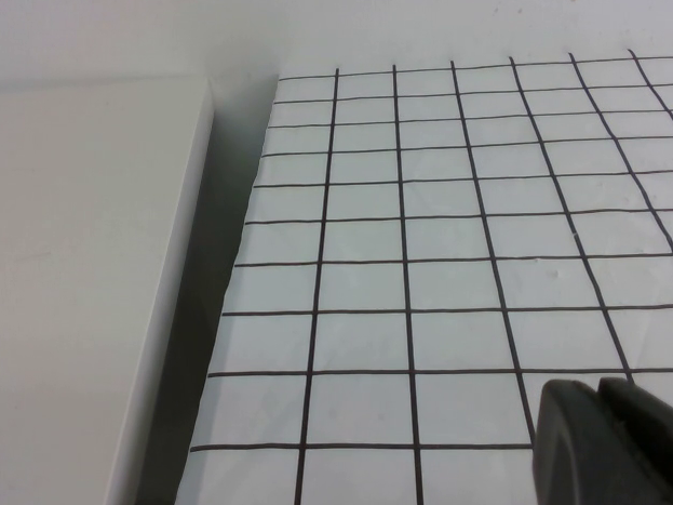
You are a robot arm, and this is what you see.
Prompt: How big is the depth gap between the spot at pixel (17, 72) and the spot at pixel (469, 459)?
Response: 0.307 m

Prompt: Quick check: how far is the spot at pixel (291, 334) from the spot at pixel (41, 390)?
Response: 0.125 m

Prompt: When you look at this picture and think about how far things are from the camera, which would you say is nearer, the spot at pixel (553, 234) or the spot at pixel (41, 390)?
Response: The spot at pixel (41, 390)

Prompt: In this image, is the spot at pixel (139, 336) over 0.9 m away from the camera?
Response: No

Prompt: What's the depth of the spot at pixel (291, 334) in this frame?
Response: 0.342 m

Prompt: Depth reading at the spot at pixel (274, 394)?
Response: 0.313 m

